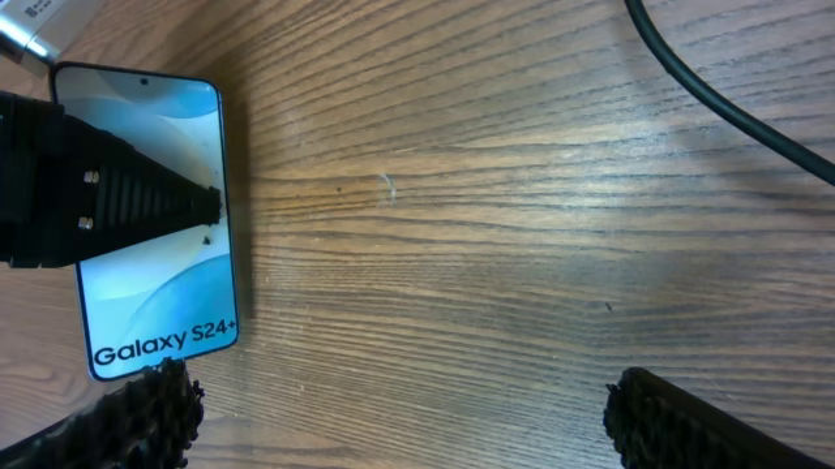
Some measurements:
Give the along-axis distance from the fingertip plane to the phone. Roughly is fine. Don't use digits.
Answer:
twelve centimetres
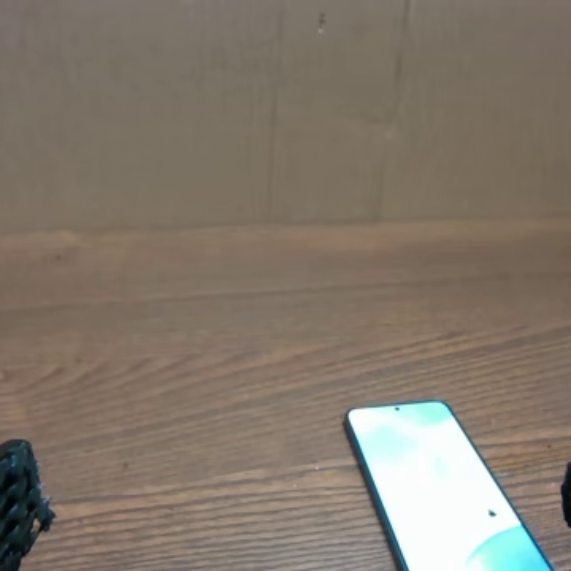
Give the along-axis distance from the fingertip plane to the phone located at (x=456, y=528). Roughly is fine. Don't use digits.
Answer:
twelve centimetres
